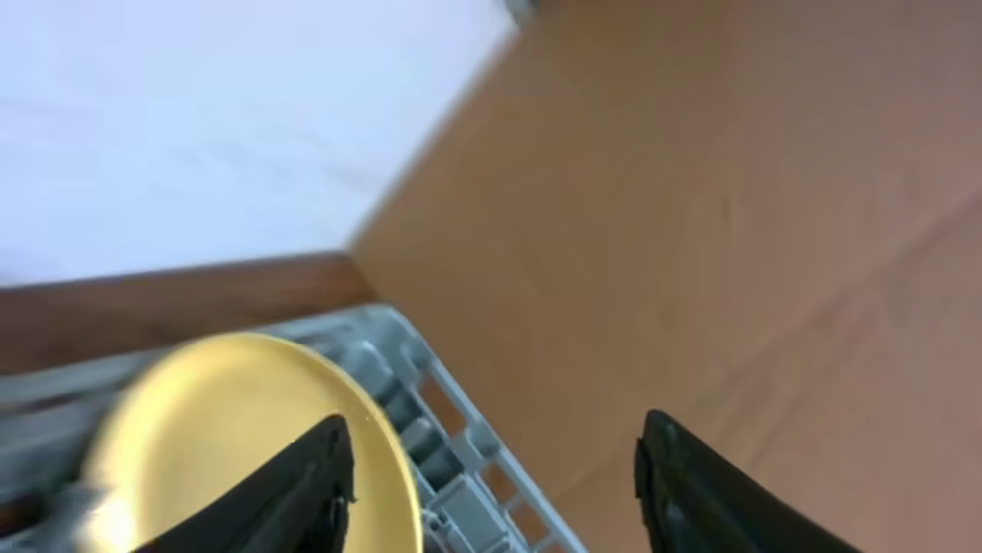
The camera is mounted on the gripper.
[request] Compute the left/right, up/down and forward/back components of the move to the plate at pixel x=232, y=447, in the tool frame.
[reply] 0.143 m to the left; 0.132 m down; 0.139 m forward
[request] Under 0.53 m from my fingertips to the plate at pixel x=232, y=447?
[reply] Yes
